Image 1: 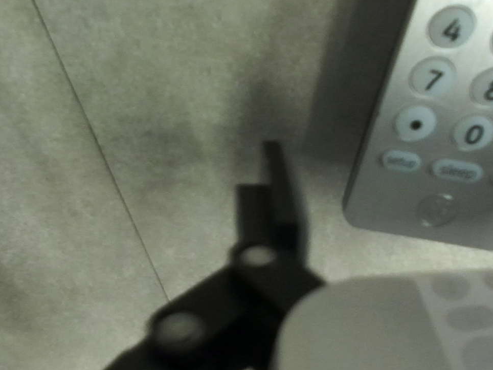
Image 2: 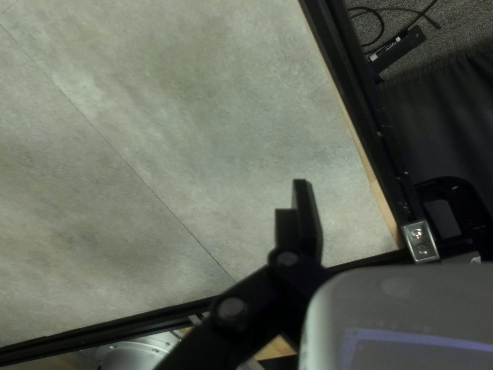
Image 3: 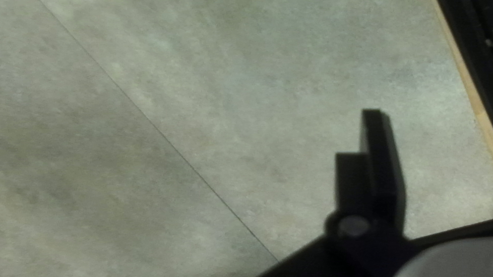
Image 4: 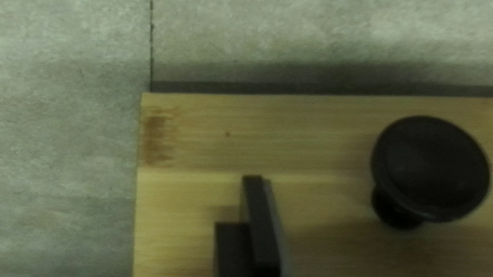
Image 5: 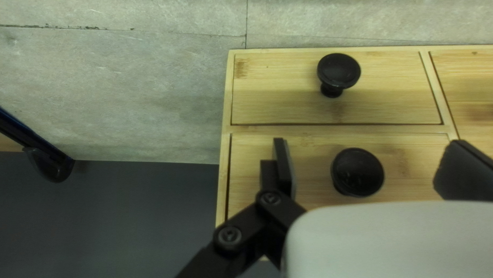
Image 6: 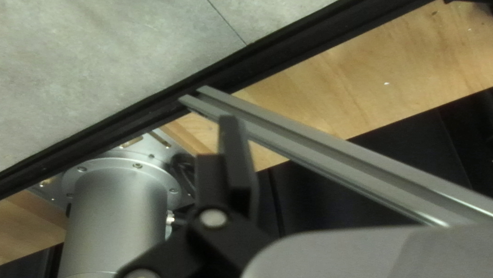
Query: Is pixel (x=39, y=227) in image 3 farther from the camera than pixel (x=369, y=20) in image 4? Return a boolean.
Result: true
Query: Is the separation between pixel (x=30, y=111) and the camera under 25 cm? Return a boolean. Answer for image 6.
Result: false
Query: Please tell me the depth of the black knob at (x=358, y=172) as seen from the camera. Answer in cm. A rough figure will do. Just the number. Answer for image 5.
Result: 17
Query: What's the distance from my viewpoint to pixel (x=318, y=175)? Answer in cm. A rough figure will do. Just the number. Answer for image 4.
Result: 18
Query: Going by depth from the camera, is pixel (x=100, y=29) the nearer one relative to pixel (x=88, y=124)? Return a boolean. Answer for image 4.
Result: true
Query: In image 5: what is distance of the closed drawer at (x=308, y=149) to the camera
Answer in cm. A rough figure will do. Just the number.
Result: 20
